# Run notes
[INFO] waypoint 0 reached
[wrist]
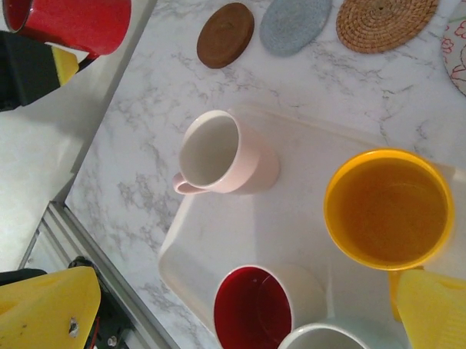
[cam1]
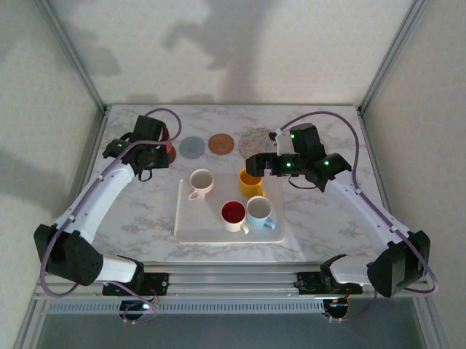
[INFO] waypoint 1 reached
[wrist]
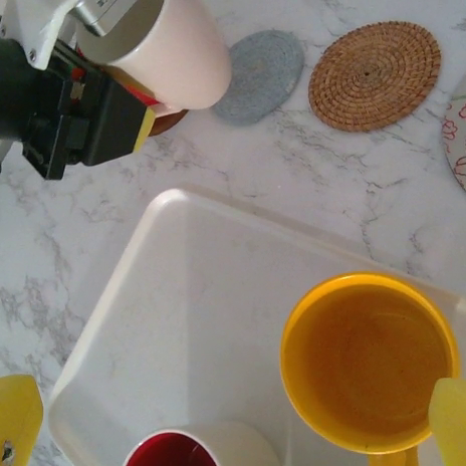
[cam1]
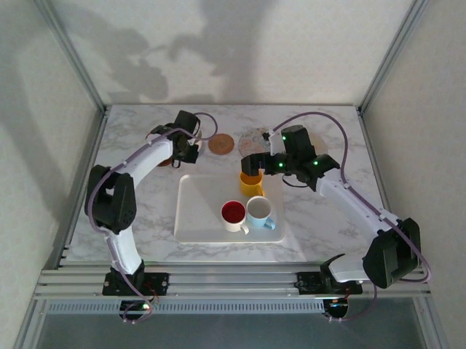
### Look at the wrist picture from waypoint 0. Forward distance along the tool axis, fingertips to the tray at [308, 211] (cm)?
Approximately 21.3 cm.

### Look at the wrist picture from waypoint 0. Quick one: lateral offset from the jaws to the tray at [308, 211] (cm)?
Right 6.5 cm.

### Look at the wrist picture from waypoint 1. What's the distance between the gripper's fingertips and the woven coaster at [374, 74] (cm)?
Approximately 32.2 cm.

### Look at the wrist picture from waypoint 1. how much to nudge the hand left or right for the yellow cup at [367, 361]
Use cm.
Right 8.8 cm.

